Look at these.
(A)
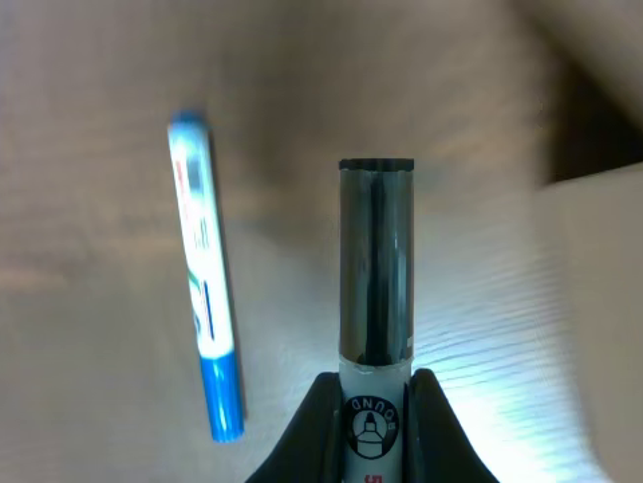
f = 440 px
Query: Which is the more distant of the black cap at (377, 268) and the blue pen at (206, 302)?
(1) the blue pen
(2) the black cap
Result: (1) the blue pen
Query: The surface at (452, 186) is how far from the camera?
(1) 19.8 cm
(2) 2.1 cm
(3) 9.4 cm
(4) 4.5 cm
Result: (1) 19.8 cm
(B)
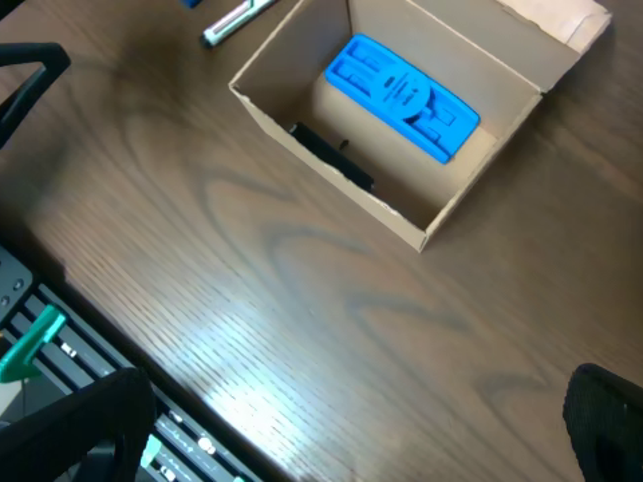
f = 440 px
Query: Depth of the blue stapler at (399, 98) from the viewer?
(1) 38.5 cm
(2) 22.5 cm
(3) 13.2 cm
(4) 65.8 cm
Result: (1) 38.5 cm
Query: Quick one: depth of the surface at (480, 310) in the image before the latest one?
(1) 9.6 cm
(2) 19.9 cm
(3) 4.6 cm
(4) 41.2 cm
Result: (2) 19.9 cm
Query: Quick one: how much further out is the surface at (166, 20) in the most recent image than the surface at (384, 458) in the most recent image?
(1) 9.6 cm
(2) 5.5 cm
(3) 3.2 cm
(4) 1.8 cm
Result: (1) 9.6 cm
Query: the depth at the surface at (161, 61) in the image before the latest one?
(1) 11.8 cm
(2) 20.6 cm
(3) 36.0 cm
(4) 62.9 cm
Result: (2) 20.6 cm
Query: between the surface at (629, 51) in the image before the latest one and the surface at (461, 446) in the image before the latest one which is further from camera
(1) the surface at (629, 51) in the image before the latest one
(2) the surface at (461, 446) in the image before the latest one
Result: (1) the surface at (629, 51) in the image before the latest one
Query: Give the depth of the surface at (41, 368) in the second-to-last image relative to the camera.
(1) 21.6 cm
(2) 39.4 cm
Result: (1) 21.6 cm
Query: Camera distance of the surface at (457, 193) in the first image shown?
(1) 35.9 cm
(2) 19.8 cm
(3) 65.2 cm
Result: (2) 19.8 cm
